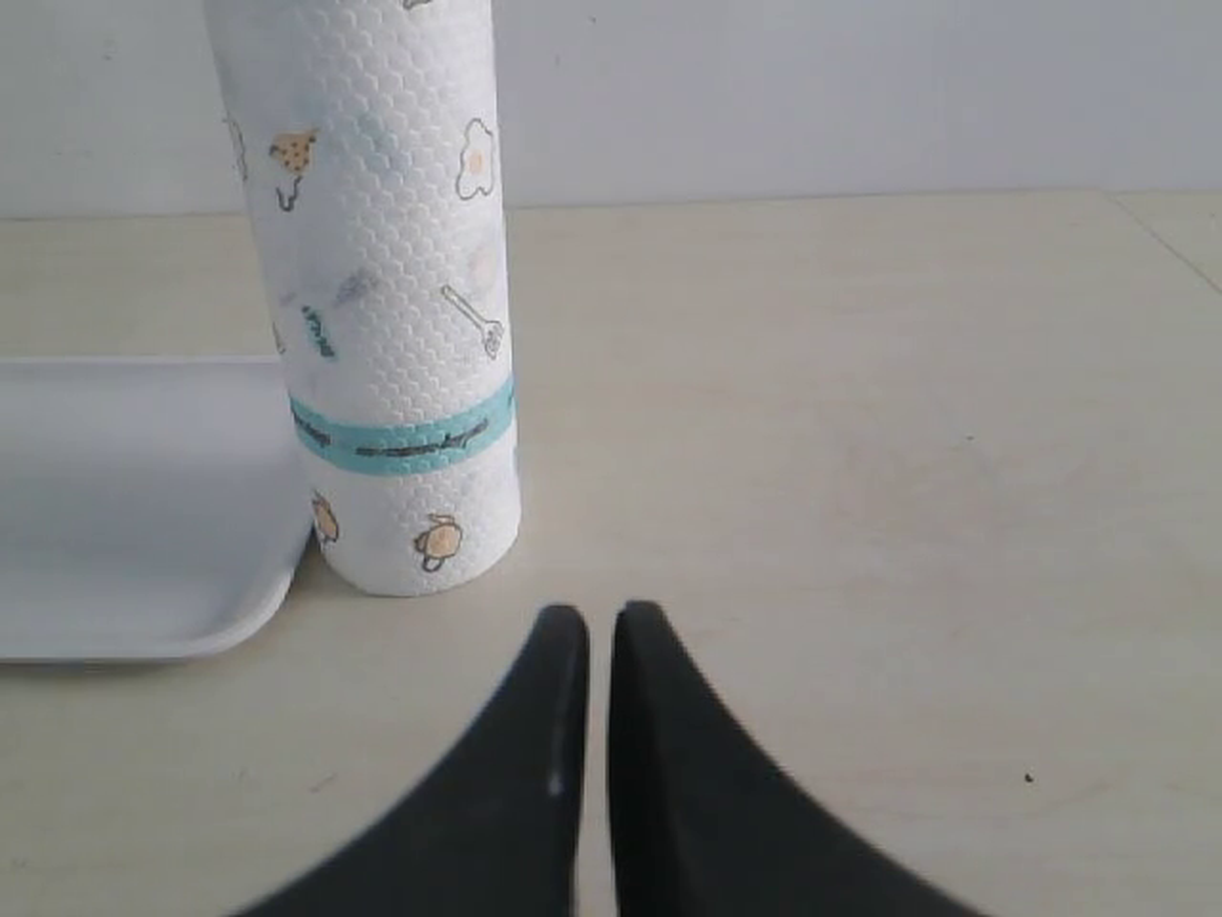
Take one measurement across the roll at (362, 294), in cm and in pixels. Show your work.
True span ≈ 7.7 cm
Edges: (272, 300), (507, 285)
Span in the image = √((507 - 272)² + (300 - 285)²) = 235 px
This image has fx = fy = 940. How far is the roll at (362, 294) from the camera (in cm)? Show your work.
Depth = focal length × true span / span in the image = 940 × 7.7 / 235 = 30.8 cm
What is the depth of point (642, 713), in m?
0.089
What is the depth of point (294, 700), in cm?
33.0
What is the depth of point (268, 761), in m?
0.310
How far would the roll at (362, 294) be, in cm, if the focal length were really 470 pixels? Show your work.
Depth = focal length × true span / span in the image = 470 × 7.7 / 235 = 15.4 cm
